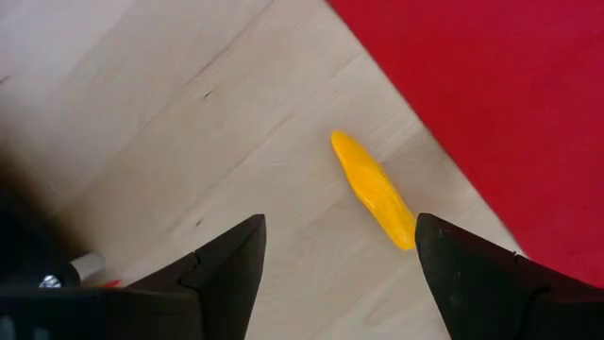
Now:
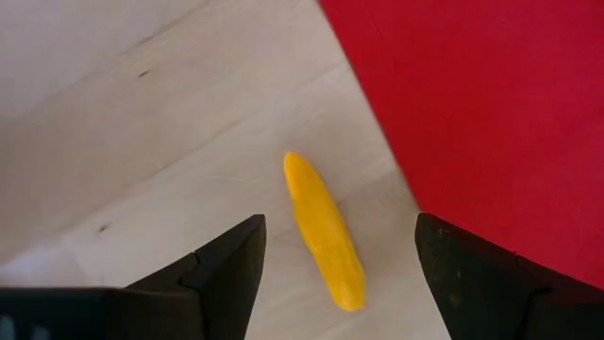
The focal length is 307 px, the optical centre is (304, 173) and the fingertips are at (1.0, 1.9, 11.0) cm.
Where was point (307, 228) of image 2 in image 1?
[360, 189]
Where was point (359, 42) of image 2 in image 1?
[371, 32]
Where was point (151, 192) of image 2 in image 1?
[230, 186]
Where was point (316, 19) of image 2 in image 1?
[333, 22]
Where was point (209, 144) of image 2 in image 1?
[269, 139]
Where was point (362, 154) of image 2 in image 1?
[393, 121]
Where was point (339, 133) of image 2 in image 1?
[370, 108]
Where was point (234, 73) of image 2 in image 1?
[278, 78]
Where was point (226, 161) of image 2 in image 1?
[285, 149]
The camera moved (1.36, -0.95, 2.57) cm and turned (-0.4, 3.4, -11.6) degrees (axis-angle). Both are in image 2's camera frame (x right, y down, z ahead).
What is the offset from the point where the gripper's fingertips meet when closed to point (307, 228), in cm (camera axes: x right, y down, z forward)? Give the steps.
Same point in image 1: (360, 189)
Lens distortion: small
Corrected for the turn = (360, 189) rotated by (0.4, -3.4, 11.6) degrees = (337, 196)
Parallax in y = 196 - 228 = -32 px
Pixels from centre = 196 - 173 = 23 px
Depth = (focal length * move down - pixels from centre * move ahead) / parallax = (307 * (-0.95) - 23 * 2.57) / (-32) = (-291.65 - 59.11) / (-32) = -350.76 / (-32) = 11.0 cm
Right of the camera = (x - centre x) * depth / focal length = (307 - 304) * 11.0 / 307 = 0.1 cm
Down from the camera = (y - centre y) * depth / focal length = (228 - 173) * 11.0 / 307 = 2.0 cm
Offset = (right, down, depth) - fingertips = (0.1, 2.0, 11.0) - (1.0, 1.9, 11.0) = (-0.9, 0.1, 0.0) cm
Would the fingertips close on that exact spot? yes
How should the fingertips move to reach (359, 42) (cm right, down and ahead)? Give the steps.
Same point in image 1: (371, 32)
Lens distortion: small
Corrected for the turn = (371, 32) rotated by (0.4, -3.4, 11.6) degrees = (379, 46)
Parallax in x = 379 - 359 = 20 px
Pixels from centre = 379 - 304 = 75 px
Depth = (focal length * move right - pixels from centre * move ahead) / parallax = (307 * 1.36 - 75 * 2.57) / 20 = (417.52 - 192.75) / 20 = 224.77 / 20 = 11.2 cm
Right of the camera = (x - centre x) * depth / focal length = (359 - 304) * 11.2 / 307 = 2.0 cm
Down from the camera = (y - centre y) * depth / focal length = (42 - 173) * 11.2 / 307 = -4.8 cm
Offset = (right, down, depth) - fingertips = (2.0, -4.8, 11.2) - (1.0, 1.9, 11.0) = (1.0, -6.7, 0.2) cm
Would the fingertips close on that exact spot? no
